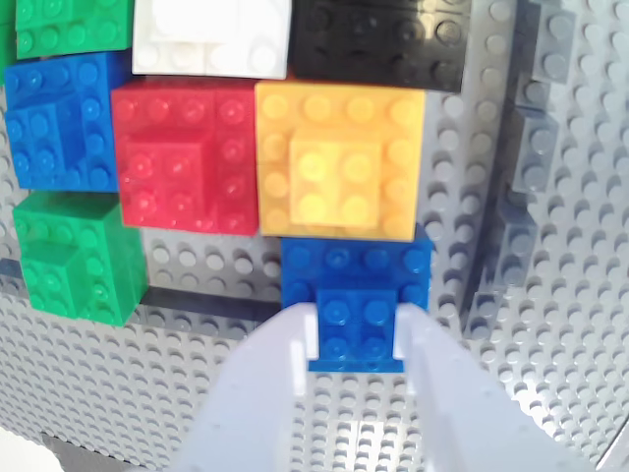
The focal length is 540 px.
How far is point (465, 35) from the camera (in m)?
0.09
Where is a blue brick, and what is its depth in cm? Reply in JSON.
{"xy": [356, 280], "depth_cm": 11.8}
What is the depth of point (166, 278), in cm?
14.8
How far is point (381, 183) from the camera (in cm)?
10.8
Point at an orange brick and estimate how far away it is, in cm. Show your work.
Pixel: (339, 162)
Endpoints: (257, 157), (420, 164)
Apparent size = √((420 - 257)² + (164 - 157)²) = 163 px
True size ≈ 3.2 cm
Depth = focal length × true size / apparent size = 540 × 3.2 / 163 = 10.6 cm
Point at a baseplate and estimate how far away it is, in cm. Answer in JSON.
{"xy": [550, 325], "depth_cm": 14.7}
